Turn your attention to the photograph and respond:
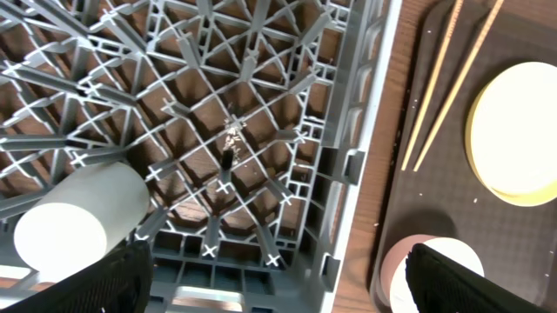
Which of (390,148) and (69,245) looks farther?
(390,148)

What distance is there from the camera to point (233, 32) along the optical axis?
30.0 cm

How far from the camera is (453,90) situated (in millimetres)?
351

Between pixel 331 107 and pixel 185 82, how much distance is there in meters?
0.16

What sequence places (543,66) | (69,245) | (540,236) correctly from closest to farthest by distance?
(69,245) < (543,66) < (540,236)

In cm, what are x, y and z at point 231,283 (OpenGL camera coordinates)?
(-5.0, -13.0, -28.9)

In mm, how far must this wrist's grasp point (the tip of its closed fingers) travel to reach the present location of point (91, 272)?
53

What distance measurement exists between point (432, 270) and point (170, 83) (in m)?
0.29

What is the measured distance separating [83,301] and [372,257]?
34.4 cm

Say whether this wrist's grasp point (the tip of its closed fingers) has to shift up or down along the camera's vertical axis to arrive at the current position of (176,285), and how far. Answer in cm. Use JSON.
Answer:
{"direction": "down", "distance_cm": 8.4}

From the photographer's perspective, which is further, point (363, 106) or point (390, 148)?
point (390, 148)

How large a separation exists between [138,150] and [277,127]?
148 mm

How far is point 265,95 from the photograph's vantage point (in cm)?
31.2

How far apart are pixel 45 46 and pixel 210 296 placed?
0.915ft

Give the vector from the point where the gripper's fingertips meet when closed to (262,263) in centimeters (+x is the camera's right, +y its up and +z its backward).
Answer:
(-2.0, -8.8, -22.5)

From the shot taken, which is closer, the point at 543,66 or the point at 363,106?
the point at 363,106

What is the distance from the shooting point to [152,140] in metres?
0.29

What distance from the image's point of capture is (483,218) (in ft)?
1.24

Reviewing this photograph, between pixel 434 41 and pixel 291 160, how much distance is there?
232mm

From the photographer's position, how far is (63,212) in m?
0.20

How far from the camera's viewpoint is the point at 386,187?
35.0 centimetres

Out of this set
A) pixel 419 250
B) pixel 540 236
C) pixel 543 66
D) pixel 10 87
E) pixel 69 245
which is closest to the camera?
pixel 419 250

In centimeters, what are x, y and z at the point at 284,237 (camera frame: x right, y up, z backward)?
(0.4, -9.3, -32.4)

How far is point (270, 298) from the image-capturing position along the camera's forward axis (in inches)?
10.52

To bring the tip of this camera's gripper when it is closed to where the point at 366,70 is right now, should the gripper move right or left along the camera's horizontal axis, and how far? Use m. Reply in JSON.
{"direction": "right", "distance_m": 0.078}

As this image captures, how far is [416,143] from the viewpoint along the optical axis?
0.35m

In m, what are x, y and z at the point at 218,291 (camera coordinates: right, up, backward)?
(-0.058, -0.126, -0.262)
